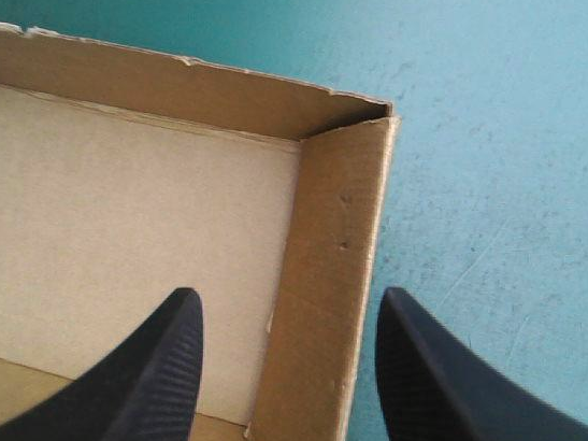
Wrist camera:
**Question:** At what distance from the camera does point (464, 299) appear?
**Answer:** About 32.9 cm.

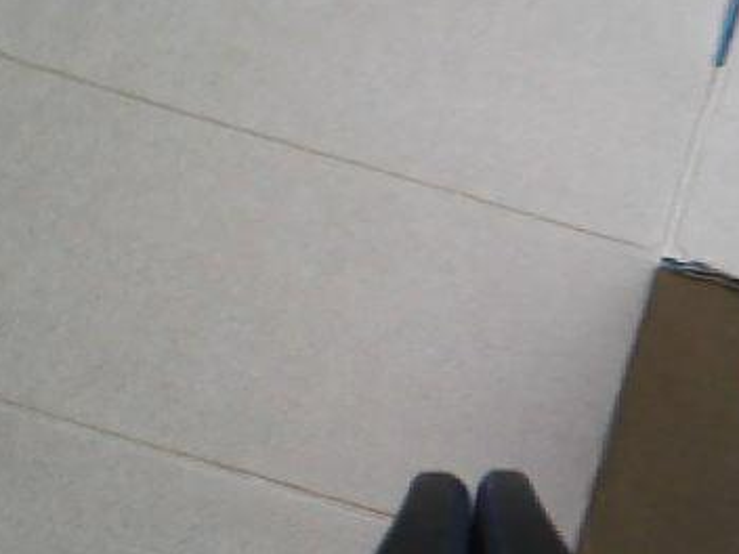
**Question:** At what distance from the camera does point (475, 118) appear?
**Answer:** About 32.4 cm.

